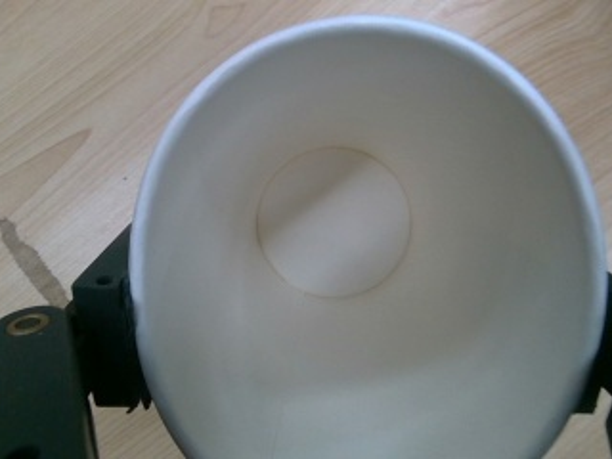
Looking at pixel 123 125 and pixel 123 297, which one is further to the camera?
pixel 123 125

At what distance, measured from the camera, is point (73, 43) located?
16.9cm

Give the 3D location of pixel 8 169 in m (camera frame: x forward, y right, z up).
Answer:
(0.165, -0.124, 0.025)

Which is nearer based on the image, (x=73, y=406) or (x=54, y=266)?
(x=73, y=406)

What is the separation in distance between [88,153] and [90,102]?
22 mm

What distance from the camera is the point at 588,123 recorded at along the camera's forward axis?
0.187 m

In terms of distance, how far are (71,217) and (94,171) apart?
0.070 feet

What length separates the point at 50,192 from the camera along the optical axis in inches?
6.55

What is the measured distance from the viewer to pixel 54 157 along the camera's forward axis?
0.167 meters

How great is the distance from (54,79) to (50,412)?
0.166 m

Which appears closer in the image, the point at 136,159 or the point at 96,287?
the point at 96,287

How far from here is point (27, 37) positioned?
0.168m

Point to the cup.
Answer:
[337, 220]

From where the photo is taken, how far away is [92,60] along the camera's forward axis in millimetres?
170

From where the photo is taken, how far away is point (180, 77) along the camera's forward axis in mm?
173

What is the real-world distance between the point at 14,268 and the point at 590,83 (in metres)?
0.259

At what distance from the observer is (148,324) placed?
0.067 meters

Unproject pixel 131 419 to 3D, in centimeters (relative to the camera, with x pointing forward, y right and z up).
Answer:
(16.7, -7.2, -7.9)
